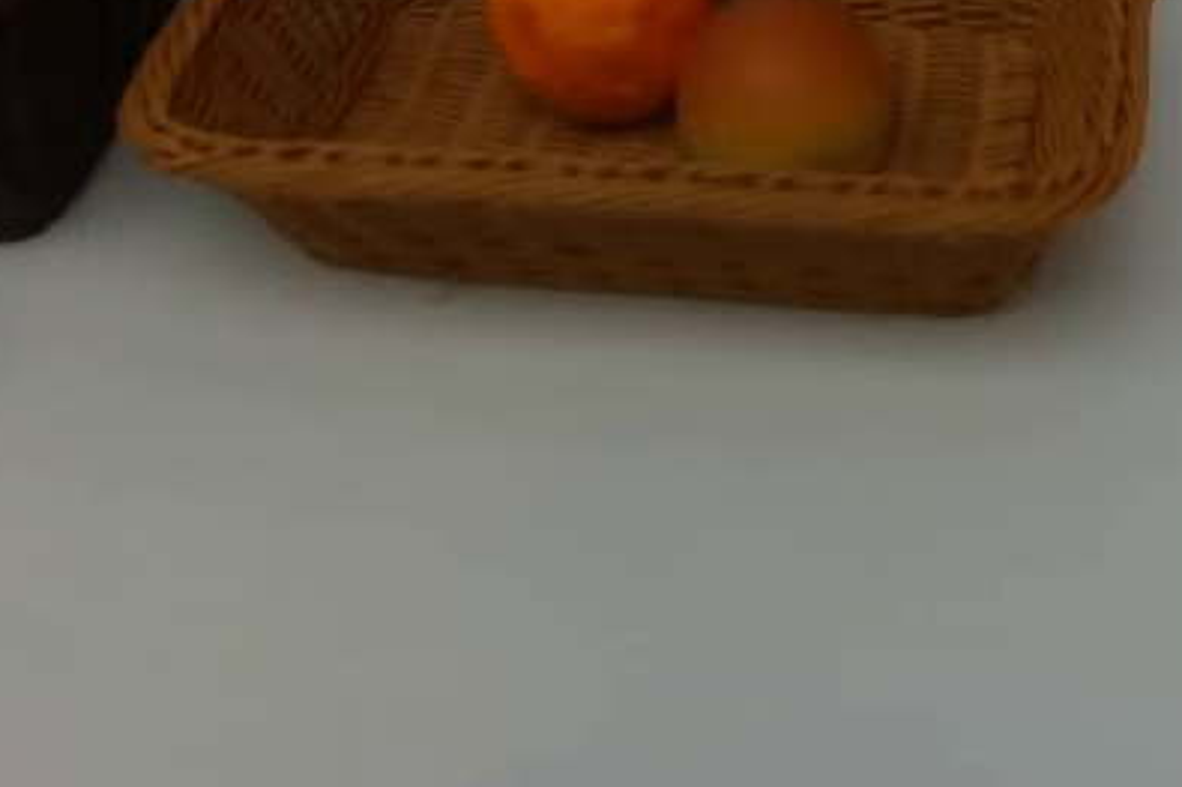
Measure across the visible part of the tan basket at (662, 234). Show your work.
True size ≈ 30.1 cm
Opposite edges: (150, 48), (1149, 83)
Size in pixels = √((1149 − 150)² + (83 − 48)²) = 1000 px
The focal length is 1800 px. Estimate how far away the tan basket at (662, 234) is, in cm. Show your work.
Depth = focal length × true size ÷ size in pixels = 1800 × 30.1 ÷ 1000 = 54.2 cm
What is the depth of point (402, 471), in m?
0.525
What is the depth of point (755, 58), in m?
0.548
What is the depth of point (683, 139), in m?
0.567
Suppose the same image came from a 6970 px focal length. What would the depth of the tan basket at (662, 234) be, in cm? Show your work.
Depth = focal length × true size ÷ size in pixels = 6970 × 30.1 ÷ 1000 = 209.8 cm
